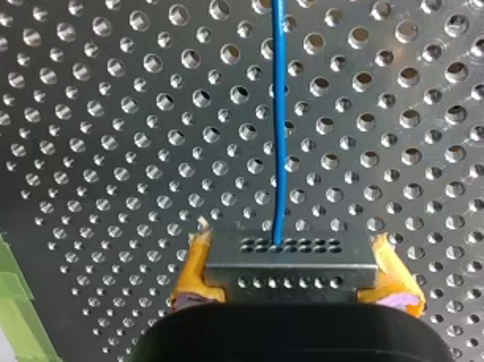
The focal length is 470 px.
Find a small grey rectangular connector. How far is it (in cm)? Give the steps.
Location: (315, 269)
Endpoints: (206, 266), (377, 266)
Size in pixels = 377 - 206 = 171 px
True size ≈ 4.3 cm
Depth = focal length * true size / size in pixels = 470 * 4.3 / 171 = 11.8 cm
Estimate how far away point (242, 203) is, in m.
0.27
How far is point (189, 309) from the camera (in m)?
0.09
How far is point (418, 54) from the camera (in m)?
0.21
